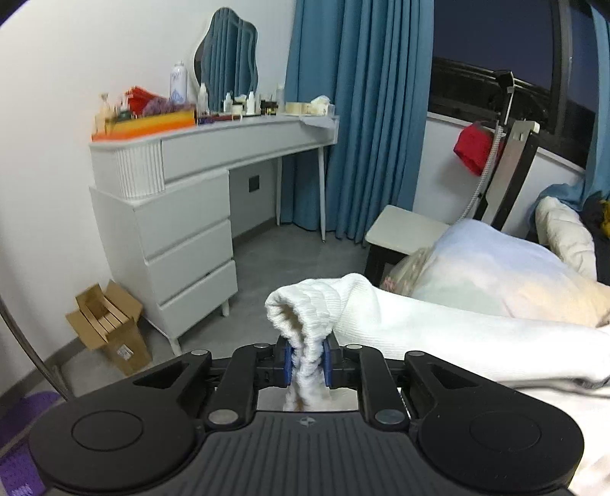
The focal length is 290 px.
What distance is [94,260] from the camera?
0.98 metres

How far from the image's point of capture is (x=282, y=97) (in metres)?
1.53

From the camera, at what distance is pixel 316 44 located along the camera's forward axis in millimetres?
1422

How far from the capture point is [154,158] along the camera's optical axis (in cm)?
72.1

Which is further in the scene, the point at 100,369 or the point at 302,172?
the point at 302,172

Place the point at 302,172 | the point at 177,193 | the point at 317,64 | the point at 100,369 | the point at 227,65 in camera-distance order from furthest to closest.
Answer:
the point at 302,172 → the point at 317,64 → the point at 227,65 → the point at 100,369 → the point at 177,193

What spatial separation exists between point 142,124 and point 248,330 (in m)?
0.95

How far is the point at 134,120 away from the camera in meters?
0.70

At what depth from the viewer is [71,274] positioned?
90.4 cm

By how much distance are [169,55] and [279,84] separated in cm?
76.5

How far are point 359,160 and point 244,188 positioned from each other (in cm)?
72.9

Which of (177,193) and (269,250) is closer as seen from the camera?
(177,193)

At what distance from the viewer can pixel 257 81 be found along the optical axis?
1.38 metres

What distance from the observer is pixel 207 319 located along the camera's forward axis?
1.30 metres

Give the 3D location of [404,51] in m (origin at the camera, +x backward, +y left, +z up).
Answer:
(-1.170, -0.545, 1.149)

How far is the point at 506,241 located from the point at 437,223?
2.381ft

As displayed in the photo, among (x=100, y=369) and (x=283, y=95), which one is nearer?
(x=100, y=369)

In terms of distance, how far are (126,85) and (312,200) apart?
137.2 cm

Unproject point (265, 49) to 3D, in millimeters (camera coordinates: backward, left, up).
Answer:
(-1339, 224, 1262)

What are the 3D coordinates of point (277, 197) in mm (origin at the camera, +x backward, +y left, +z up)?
(-2022, 187, 479)

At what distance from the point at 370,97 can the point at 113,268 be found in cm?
159.7

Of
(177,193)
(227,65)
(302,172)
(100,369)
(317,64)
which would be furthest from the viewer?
(302,172)

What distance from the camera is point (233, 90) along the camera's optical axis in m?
1.27
